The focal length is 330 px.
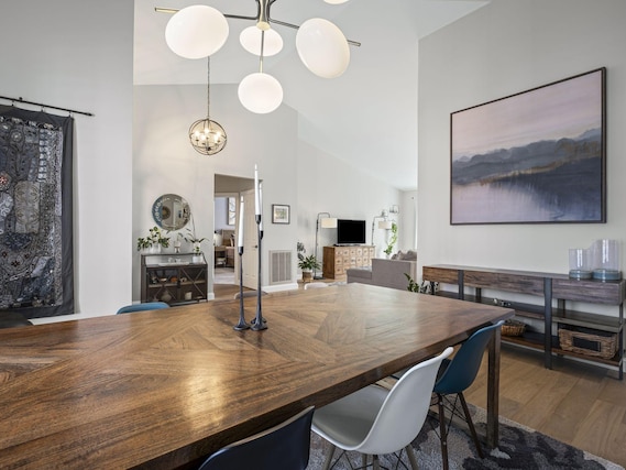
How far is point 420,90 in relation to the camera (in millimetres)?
4282

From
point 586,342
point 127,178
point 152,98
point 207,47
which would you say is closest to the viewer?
point 207,47

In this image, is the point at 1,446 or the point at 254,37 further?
the point at 254,37

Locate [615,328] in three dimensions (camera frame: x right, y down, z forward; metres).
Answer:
(2.30, 0.71, 2.57)

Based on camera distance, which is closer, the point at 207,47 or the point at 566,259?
the point at 207,47

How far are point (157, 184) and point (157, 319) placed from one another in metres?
4.13

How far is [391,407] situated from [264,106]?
5.77 feet

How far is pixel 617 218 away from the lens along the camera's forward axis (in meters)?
2.80

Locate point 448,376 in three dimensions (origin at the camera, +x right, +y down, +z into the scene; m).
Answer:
(0.59, 0.62, 1.46)

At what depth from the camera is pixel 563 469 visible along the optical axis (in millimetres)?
1641

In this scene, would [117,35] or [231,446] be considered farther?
[117,35]

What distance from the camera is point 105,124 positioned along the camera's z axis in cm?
304

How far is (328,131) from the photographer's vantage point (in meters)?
7.42

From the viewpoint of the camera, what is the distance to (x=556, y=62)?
314cm

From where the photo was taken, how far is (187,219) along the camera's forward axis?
5356 mm

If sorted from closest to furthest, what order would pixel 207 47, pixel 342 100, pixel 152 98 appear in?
pixel 207 47 → pixel 152 98 → pixel 342 100

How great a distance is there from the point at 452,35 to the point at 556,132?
1.72m

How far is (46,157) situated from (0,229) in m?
0.65

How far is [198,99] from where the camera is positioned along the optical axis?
215 inches

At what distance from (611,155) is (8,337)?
4.14m

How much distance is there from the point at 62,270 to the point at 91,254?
0.26 metres

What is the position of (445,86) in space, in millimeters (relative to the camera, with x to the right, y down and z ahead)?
(1582, -1784, 4028)

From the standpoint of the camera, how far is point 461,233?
12.8 feet
